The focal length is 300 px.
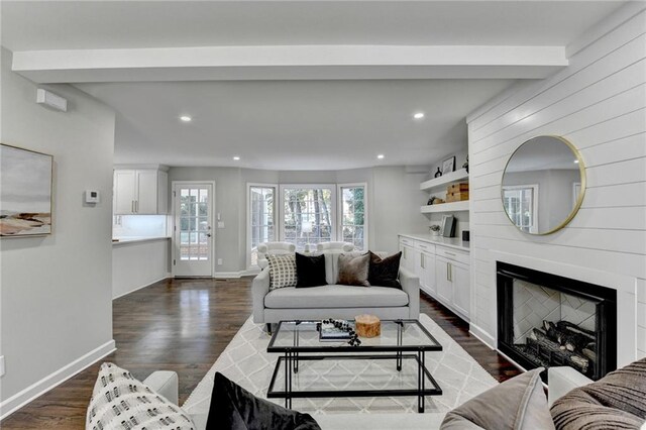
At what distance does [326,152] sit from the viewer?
5184 millimetres

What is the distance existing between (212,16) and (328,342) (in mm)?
2177

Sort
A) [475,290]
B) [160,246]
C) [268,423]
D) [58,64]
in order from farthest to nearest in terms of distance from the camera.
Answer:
[160,246] → [475,290] → [58,64] → [268,423]

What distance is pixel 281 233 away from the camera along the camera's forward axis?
23.2 feet

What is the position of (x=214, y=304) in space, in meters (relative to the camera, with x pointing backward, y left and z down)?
(-4.47, 1.61, 1.33)

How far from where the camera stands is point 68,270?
247 cm

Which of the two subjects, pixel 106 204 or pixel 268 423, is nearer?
pixel 268 423

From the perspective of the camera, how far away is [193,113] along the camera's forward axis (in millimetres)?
3203

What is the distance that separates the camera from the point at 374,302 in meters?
3.19

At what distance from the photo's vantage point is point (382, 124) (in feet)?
11.9

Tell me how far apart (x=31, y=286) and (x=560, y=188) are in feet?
12.5

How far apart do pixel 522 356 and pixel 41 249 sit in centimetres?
387

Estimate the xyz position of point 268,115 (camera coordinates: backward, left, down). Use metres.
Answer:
(-3.29, 0.59, -1.09)

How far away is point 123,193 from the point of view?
600 cm

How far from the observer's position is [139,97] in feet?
9.09

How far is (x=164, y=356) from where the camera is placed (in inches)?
110

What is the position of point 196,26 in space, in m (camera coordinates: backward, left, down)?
(-1.79, 0.75, -1.12)

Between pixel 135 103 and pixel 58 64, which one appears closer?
pixel 58 64

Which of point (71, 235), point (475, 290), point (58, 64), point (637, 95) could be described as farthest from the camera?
point (475, 290)

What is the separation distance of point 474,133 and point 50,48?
145 inches

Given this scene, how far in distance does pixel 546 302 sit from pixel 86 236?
13.0 feet

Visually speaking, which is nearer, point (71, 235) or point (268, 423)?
point (268, 423)

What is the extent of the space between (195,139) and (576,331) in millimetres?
4580
